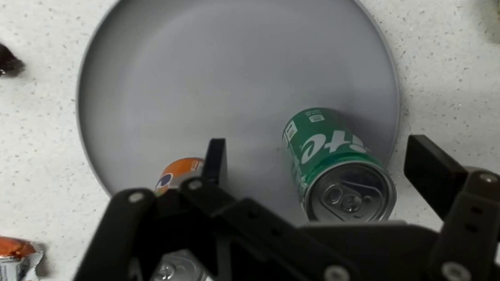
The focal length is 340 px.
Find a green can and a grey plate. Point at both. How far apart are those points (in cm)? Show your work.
Green can: at (345, 184), depth: about 19.9 cm
Grey plate: at (237, 42), depth: about 26.8 cm
Gap across the image: about 12.0 cm
Depth gap = 26.8 - 19.9 = 6.9 cm
Straight-line distance = sqrt(gap across the image^2 + depth gap^2) = sqrt(12.0^2 + 6.9^2) = 13.8 cm
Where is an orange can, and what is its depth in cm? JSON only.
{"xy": [186, 168], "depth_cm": 27.5}
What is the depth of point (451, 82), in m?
0.284
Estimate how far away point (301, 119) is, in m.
0.268
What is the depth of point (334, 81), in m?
0.280
